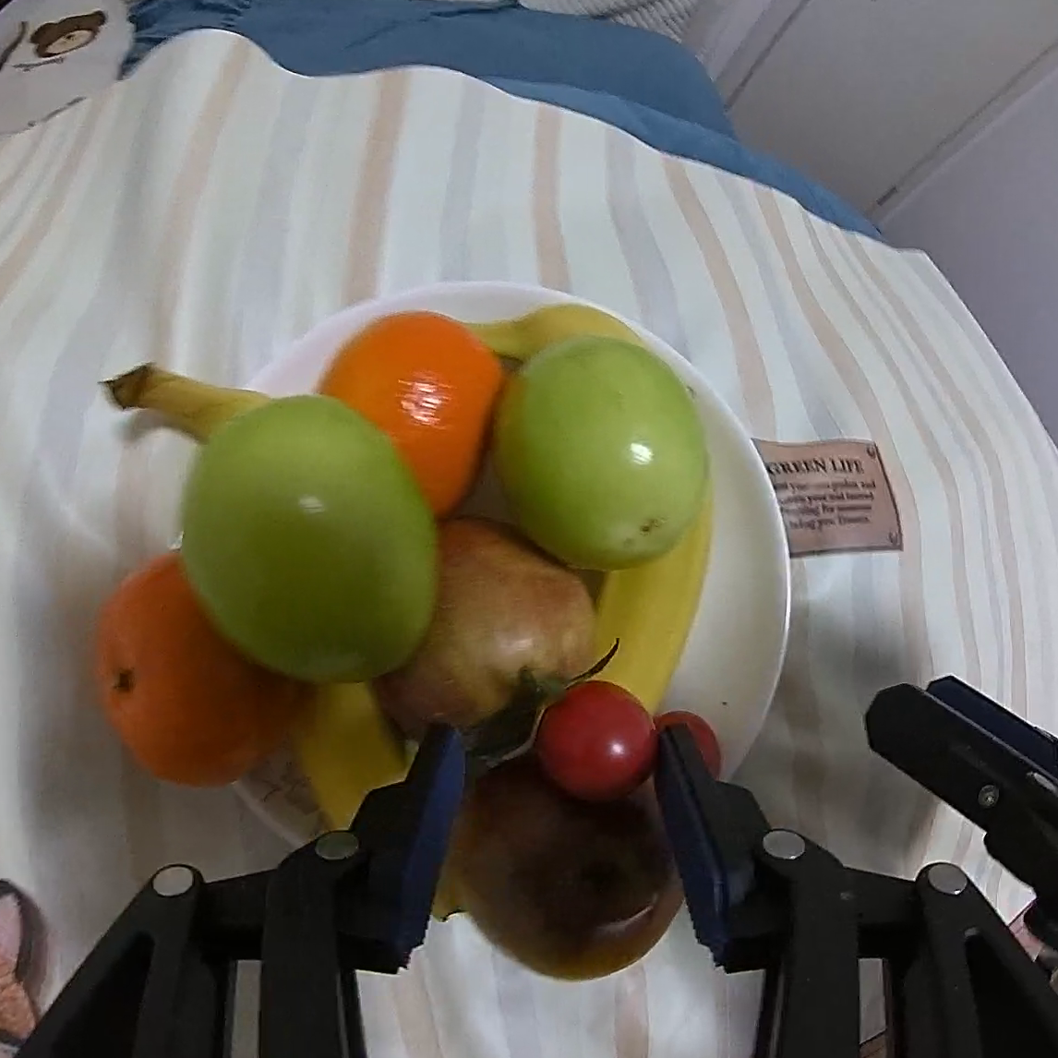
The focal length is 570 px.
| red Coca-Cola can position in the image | not in view |
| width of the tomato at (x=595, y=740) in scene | 0.9 inches |
